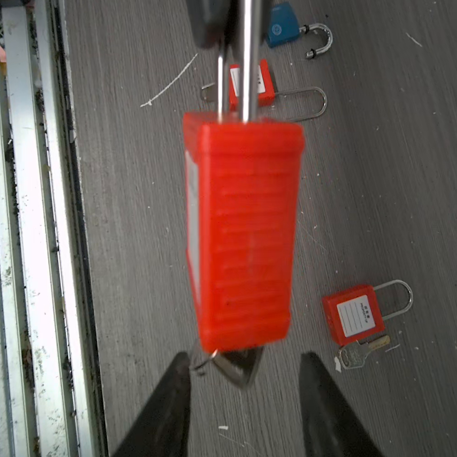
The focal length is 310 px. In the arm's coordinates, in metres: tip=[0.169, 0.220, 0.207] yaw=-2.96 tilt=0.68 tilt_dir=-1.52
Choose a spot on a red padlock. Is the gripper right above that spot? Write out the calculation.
Red padlock: at (242, 231)
Where the gripper would land: (224, 295)
Offset right in the image ≈ -0.005 m (as if seen from straight overhead; perspective puts the point's pixel right of the landing spot)
Offset up in the image ≈ 0.034 m
Image right, in the arm's axes = (cos(yaw), sin(yaw)) = (cos(-2.96), sin(-2.96)) = (-0.984, -0.181)
Image up, in the arm's axes = (-sin(yaw), cos(yaw)) = (0.181, -0.984)
Move = offset right × image right + offset up × image up = -0.005 × (-0.984, -0.181) + 0.034 × (0.181, -0.984) = (0.011, -0.033) m
New position = tip + move = (0.169, 0.220) + (0.011, -0.033) = (0.180, 0.187) m
Distance to move = √(0.011² + (-0.033)²) = 0.035 m
Lined up (within 0.02 m)? 0.035 ≥ 0.02, so no
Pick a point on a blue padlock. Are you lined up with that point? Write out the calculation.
Blue padlock: at (283, 25)
Where the gripper would land: (224, 295)
Offset right in the image ≈ 0.058 m
Offset up in the image ≈ 0.255 m
Image right, in the arm's axes = (cos(yaw), sin(yaw)) = (cos(-2.96), sin(-2.96)) = (-0.984, -0.181)
Image up, in the arm's axes = (-sin(yaw), cos(yaw)) = (0.181, -0.984)
Move = offset right × image right + offset up × image up = 0.058 × (-0.984, -0.181) + 0.255 × (0.181, -0.984) = (-0.011, -0.261) m
New position = tip + move = (0.169, 0.220) + (-0.011, -0.261) = (0.158, -0.041) m
Distance to move = √((-0.011)² + (-0.261)²) = 0.261 m
Lined up (within 0.02 m)? 0.261 ≥ 0.02, so no
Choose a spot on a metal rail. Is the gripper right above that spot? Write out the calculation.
Metal rail: at (26, 198)
Where the gripper would land: (224, 295)
Offset right in the image ≈ -0.179 m
Offset up in the image ≈ 0.082 m
Image right, in the arm's axes = (cos(yaw), sin(yaw)) = (cos(-2.96), sin(-2.96)) = (-0.984, -0.181)
Image up, in the arm's axes = (-sin(yaw), cos(yaw)) = (0.181, -0.984)
Move = offset right × image right + offset up × image up = -0.179 × (-0.984, -0.181) + 0.082 × (0.181, -0.984) = (0.191, -0.048) m
New position = tip + move = (0.169, 0.220) + (0.191, -0.048) = (0.360, 0.172) m
Distance to move = √(0.191² + (-0.048)²) = 0.197 m
Lined up (within 0.02 m)? 0.197 ≥ 0.02, so no
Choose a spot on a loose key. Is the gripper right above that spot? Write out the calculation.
Loose key: at (357, 354)
Where the gripper would land: (224, 295)
Offset right in the image ≈ 0.126 m
Offset up in the image ≈ -0.053 m
Image right, in the arm's axes = (cos(yaw), sin(yaw)) = (cos(-2.96), sin(-2.96)) = (-0.984, -0.181)
Image up, in the arm's axes = (-sin(yaw), cos(yaw)) = (0.181, -0.984)
Move = offset right × image right + offset up × image up = 0.126 × (-0.984, -0.181) + (-0.053) × (0.181, -0.984) = (-0.134, 0.029) m
New position = tip + move = (0.169, 0.220) + (-0.134, 0.029) = (0.035, 0.249) m
Distance to move = √((-0.134)² + 0.029²) = 0.137 m
Lined up (within 0.02 m)? 0.137 ≥ 0.02, so no
